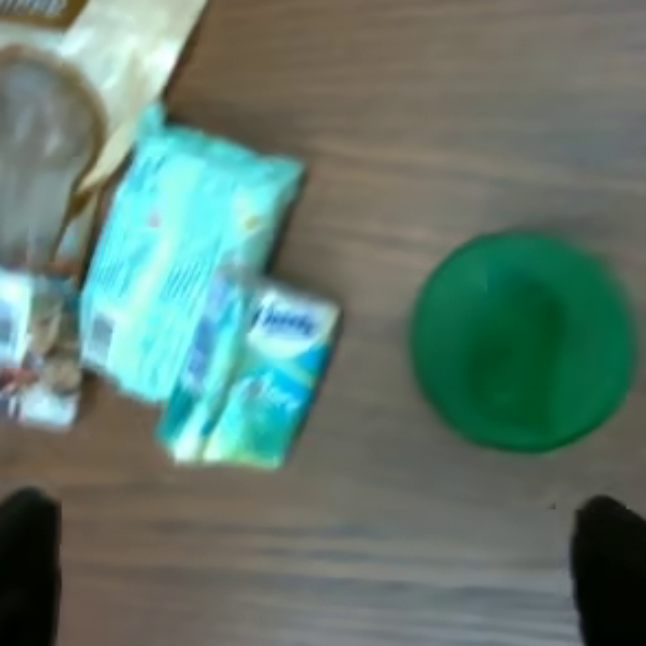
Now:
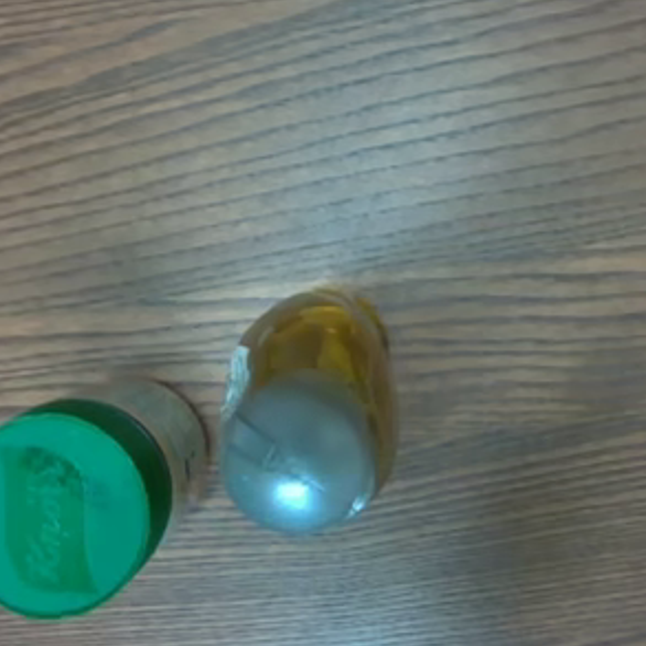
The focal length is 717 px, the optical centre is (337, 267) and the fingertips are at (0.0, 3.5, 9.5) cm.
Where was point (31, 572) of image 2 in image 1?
[486, 399]
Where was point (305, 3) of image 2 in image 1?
out of view
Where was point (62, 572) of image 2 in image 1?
[518, 407]
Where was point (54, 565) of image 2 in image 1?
[510, 397]
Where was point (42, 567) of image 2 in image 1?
[498, 397]
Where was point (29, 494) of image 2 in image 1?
[500, 319]
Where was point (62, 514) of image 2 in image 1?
[532, 348]
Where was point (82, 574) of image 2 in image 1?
[539, 412]
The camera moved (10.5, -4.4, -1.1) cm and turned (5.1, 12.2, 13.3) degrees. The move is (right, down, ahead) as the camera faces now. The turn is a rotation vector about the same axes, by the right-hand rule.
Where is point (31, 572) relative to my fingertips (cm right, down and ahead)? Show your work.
In image 1: (486, 399)
Lens distortion: small
Without the rotation = (486, 399) rotated by (-5.1, -12.2, -13.3) degrees = (367, 441)
Disparity in x = 367 - 31 = 336 px
Pixels from centre = 367 - 337 = 30 px
Depth = (focal length × move right - pixels from centre × move ahead) / disparity = (717 × 10.5 - 30 × (-1.1)) / 336 = (7528.5 - (-33)) / 336 = 7561.5 / 336 = 22.5 cm
Right of the camera ≈ -9.7 cm
Down from the camera ≈ 9.7 cm
Offset = (right, down, depth) - fingertips = (-9.7, 9.7, 22.5) - (0.0, 3.5, 9.5) = (-9.7, 6.2, 13.0) cm
If I closed now, would that point be between the fingertips? no
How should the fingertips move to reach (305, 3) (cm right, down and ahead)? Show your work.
In image 1: out of view, so can't triangulate
Estimated depth ≈ 30.8 cm
Right of the camera = (x - centre x) × depth / focal length = (305 - 337) × 30.8 / 717 = -1.4 cm
Down from the camera = (y - centre y) × depth / focal length = (3 - 267) × 30.8 / 717 = -11.3 cm
Offset = (right, down, depth) - fingertips = (-1.4, -11.3, 30.8) - (0.0, 3.5, 9.5) = (-1.4, -14.8, 21.3) cm
If I closed now, would that point be between the fingertips? no
